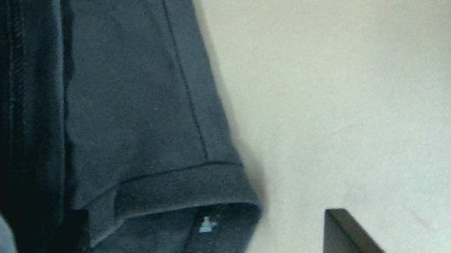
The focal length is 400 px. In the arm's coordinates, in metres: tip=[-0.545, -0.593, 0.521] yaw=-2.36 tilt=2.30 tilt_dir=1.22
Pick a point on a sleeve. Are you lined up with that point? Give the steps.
Sleeve: at (148, 82)
Where the gripper would land if it went straight down: (205, 220)
Error right in the image ≈ -0.051 m
Error up in the image ≈ -0.066 m, after correcting for the viewing angle (in raw pixels, the point is above the landing spot)
Image right, in the arm's axes = (cos(yaw), sin(yaw)) = (cos(-2.36), sin(-2.36)) = (-0.710, -0.704)
Image up, in the arm's axes = (-sin(yaw), cos(yaw)) = (0.704, -0.710)
Move = error right × image right + error up × image up = -0.051 × (-0.710, -0.704) + (-0.066) × (0.704, -0.710) = (-0.010, 0.083) m
New position = tip + move = (-0.545, -0.593) + (-0.010, 0.083) = (-0.555, -0.510) m
Length of the move = √((-0.010)² + 0.083²) = 0.084 m
Lined up (within 0.02 m)? 0.084 ≥ 0.02, so no
